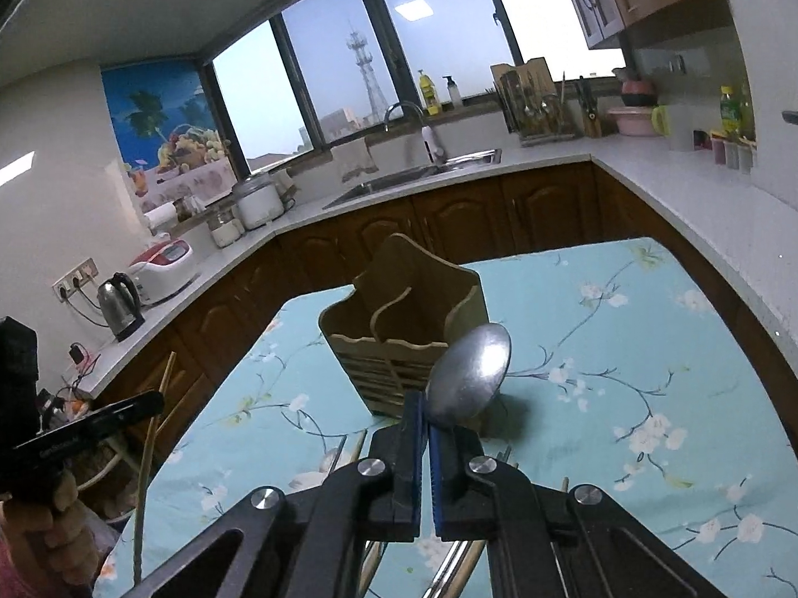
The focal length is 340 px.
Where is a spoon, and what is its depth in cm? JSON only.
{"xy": [467, 376], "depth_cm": 10.1}
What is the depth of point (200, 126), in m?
1.745
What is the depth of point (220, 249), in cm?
168.9
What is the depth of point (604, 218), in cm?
108.6
